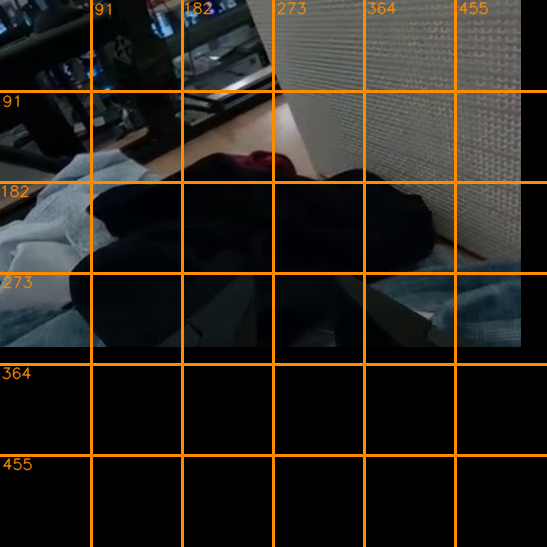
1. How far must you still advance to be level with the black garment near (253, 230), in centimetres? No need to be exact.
That'd be 10 centimetres.
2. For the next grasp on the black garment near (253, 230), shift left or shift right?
From what I can see, left.
